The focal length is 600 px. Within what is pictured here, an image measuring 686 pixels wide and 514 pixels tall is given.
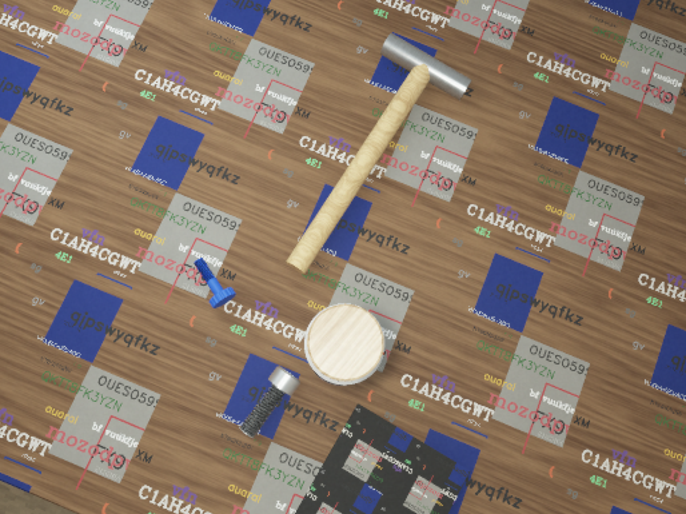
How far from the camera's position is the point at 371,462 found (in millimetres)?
611

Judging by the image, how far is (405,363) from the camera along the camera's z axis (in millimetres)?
655

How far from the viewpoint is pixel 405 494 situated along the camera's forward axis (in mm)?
605

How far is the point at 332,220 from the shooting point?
0.664 metres

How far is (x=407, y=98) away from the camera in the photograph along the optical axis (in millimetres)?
696

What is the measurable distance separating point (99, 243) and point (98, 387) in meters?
0.159

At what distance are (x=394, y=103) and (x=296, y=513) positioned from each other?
1.503 feet

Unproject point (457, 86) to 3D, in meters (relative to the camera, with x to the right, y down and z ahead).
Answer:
(0.132, -0.198, 0.703)

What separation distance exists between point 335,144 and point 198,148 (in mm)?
159

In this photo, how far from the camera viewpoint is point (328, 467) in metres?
0.608

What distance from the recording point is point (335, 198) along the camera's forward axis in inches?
26.27

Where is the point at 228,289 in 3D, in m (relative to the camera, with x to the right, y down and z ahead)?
(-0.123, 0.034, 0.645)

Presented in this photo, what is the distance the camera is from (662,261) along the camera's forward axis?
691mm

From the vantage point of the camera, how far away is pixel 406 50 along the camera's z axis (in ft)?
2.323

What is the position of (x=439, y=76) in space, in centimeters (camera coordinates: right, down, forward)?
(11.3, -20.9, 70.5)

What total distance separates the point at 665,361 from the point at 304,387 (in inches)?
15.89
